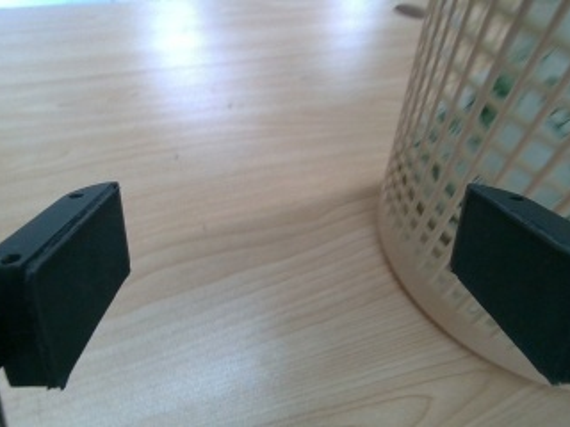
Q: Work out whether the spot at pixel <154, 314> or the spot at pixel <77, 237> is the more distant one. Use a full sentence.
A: Between the spot at pixel <77, 237> and the spot at pixel <154, 314>, the one that lies farther from the camera is the spot at pixel <154, 314>.
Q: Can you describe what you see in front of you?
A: A cream-coloured basket with a lattice of holes stands on the right of a light wood-grain surface, with something white and green showing through its sides. Most of the surface to the left is bare, with bright light reflecting off the far part. Your two dark gripper fingers are at the left and right edges of the view.
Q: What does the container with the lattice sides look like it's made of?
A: It looks like it's made of cream or beige plastic.
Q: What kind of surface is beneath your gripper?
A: A light wood-grain surface
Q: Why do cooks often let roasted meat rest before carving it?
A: Resting helps the meat hold on to its juices when it's cut.
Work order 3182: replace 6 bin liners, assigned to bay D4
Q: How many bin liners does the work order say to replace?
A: The work order says to replace 6 bin liners.
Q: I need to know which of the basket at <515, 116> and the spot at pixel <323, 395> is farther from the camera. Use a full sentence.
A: Measured from the camera, the farther of the basket at <515, 116> and the spot at pixel <323, 395> is the spot at pixel <323, 395>.
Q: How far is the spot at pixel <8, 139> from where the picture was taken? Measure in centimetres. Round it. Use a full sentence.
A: The image puts the spot at pixel <8, 139> at a depth of 28 centimetres.
